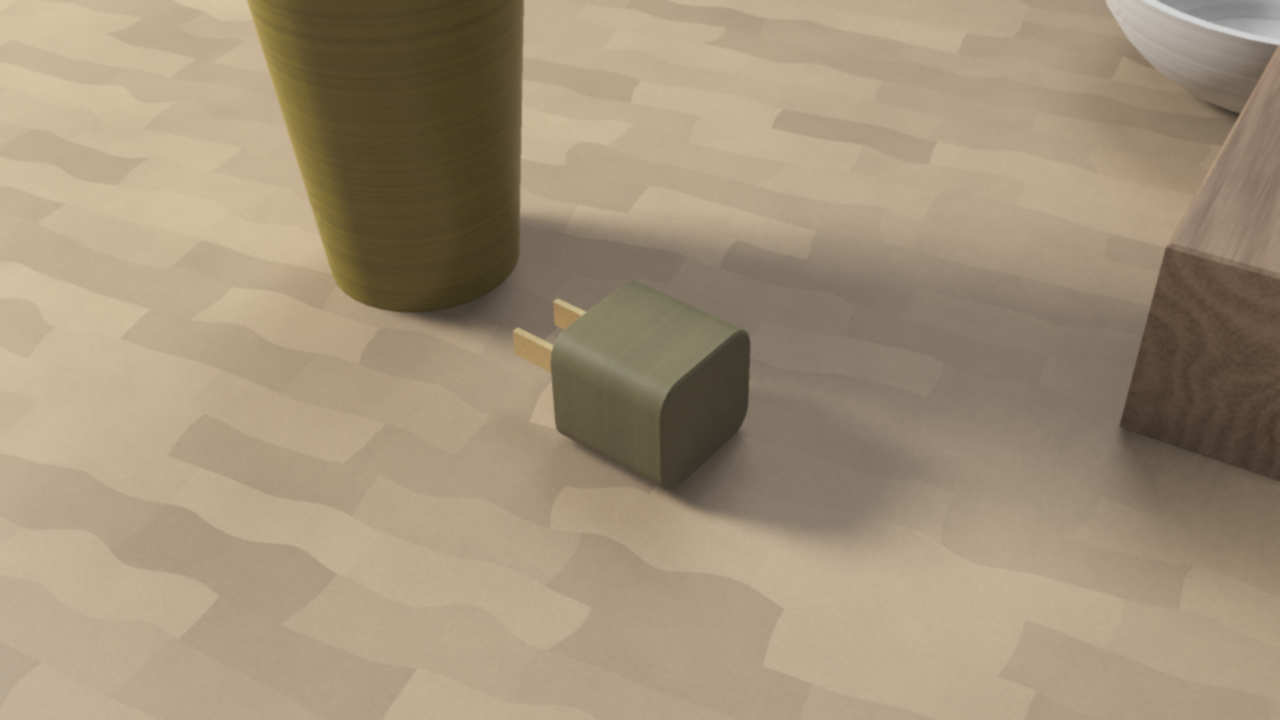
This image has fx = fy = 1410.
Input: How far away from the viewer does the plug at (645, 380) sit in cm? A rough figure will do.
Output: 27 cm
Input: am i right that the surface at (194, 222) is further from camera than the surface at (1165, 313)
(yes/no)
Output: yes
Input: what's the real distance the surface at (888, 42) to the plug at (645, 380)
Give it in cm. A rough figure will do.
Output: 21 cm
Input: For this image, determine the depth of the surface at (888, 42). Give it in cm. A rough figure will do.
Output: 43 cm
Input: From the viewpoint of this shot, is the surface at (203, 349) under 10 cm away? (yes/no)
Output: no
